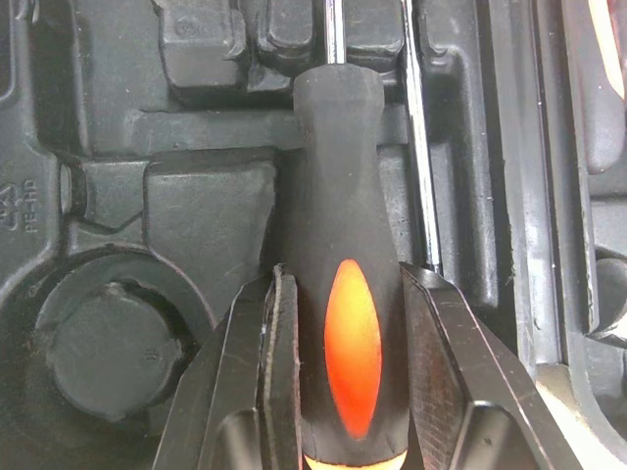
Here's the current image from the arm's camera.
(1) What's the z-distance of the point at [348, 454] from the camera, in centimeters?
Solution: Approx. 8.2 cm
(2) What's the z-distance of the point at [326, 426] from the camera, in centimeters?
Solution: Approx. 8.1 cm
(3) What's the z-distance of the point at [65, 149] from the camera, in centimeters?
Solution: Approx. 10.6 cm
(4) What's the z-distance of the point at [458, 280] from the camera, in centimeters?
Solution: Approx. 10.3 cm
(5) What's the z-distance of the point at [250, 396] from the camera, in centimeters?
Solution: Approx. 5.8 cm
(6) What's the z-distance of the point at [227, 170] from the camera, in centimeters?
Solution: Approx. 9.8 cm
